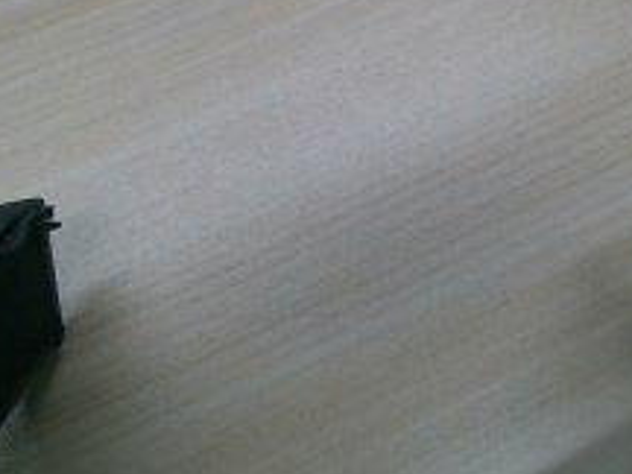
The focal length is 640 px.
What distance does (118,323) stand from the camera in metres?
0.10

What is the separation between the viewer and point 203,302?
0.331ft

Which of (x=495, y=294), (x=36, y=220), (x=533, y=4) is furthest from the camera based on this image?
(x=533, y=4)

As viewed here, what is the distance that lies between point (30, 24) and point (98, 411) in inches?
3.00

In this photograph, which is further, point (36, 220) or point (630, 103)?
point (630, 103)

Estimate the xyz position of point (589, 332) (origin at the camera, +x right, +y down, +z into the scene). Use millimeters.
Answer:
(43, 15, 100)

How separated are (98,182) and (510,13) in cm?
8.5

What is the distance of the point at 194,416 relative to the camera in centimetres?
9.5

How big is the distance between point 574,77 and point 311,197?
0.183ft

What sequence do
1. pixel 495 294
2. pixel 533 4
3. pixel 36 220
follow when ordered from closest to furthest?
pixel 36 220 → pixel 495 294 → pixel 533 4

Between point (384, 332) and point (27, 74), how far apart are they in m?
0.08

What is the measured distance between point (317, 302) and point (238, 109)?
3.9 centimetres

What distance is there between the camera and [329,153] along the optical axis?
0.11 metres

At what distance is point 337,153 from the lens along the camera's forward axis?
0.11m

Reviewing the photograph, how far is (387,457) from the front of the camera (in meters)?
0.09

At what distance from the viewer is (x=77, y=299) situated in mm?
101

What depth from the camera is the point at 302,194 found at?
0.11m

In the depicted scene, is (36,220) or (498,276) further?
(498,276)

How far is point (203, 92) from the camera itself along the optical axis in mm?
116

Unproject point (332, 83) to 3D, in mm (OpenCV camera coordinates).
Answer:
(3, -29, 117)

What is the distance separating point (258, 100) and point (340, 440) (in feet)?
0.20

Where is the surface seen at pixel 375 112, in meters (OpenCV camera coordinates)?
(0.011, -0.023, 0.115)

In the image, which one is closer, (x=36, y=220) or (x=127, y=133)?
(x=36, y=220)
